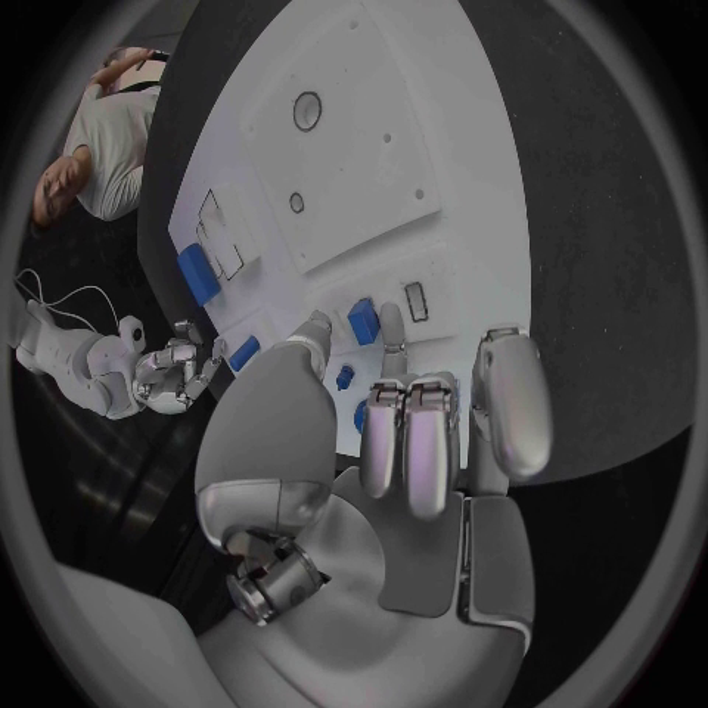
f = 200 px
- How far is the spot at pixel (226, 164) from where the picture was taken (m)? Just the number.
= 0.128
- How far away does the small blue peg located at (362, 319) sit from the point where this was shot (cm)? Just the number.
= 12.9
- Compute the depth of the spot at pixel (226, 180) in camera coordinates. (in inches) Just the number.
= 5.4
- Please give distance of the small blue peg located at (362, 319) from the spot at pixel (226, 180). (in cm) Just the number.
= 17.1
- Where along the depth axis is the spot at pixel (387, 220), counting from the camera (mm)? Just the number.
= 107
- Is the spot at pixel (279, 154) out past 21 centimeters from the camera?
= no
